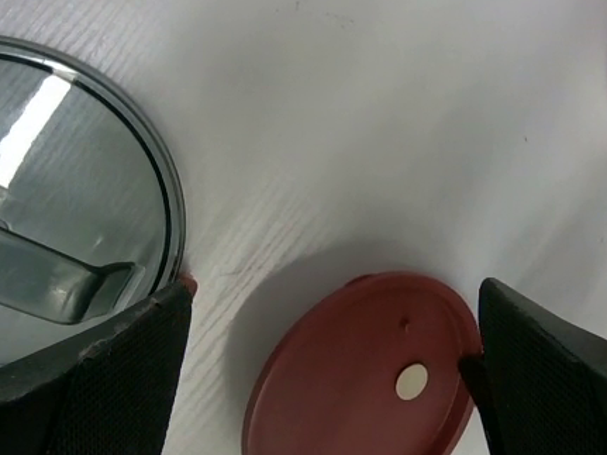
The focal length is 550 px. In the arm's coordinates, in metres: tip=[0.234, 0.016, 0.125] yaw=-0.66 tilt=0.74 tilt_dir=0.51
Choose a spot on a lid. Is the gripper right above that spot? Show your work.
Lid: at (359, 410)
Going straight down, the gripper lands at: (247, 213)
Error right in the picture ~ 0.055 m
Error up in the picture ~ -0.110 m
Picture right, in the arm's axes = (cos(yaw), sin(yaw)) = (cos(-0.66), sin(-0.66)) = (0.790, -0.613)
Picture up, in the arm's axes = (-sin(yaw), cos(yaw)) = (0.613, 0.790)
Move = error right * picture right + error up * picture up = 0.055 * (0.790, -0.613) + (-0.110) * (0.613, 0.790) = (-0.024, -0.121) m
Goal = tip + move = (0.234, 0.016) + (-0.024, -0.121) = (0.210, -0.105) m
Distance to move = sqrt((-0.024)**2 + (-0.121)**2) = 0.123 m
Lined up (within 0.02 m)? 0.123 >= 0.02, so no
